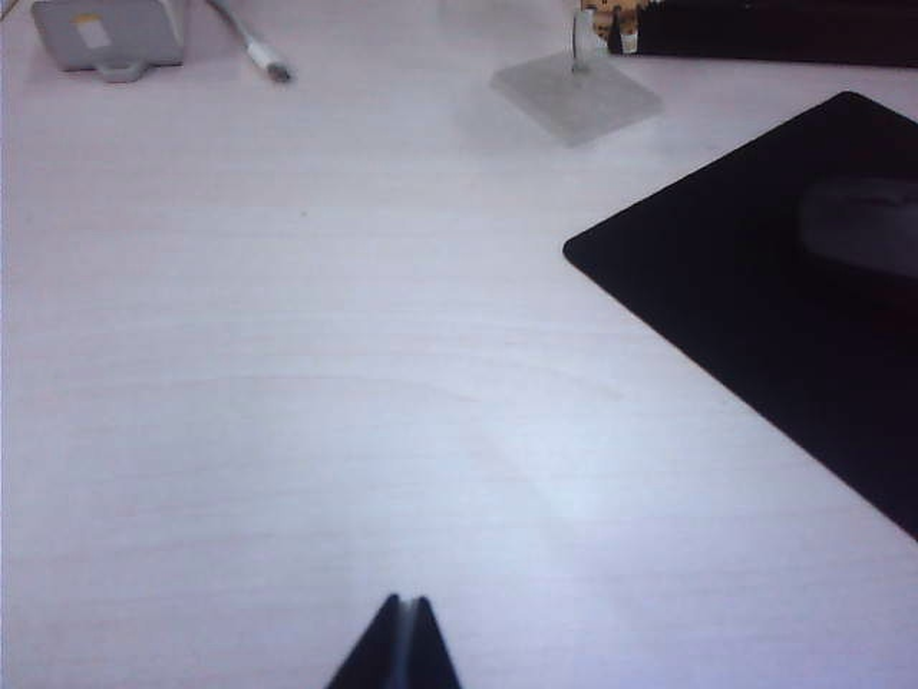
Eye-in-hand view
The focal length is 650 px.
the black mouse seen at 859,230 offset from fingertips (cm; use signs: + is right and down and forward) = (+14.7, -0.2, +16.3)
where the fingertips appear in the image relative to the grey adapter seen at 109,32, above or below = below
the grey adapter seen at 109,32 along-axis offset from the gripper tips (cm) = 25.7
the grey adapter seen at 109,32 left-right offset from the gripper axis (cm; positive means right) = -15.5
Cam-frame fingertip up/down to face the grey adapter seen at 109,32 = up
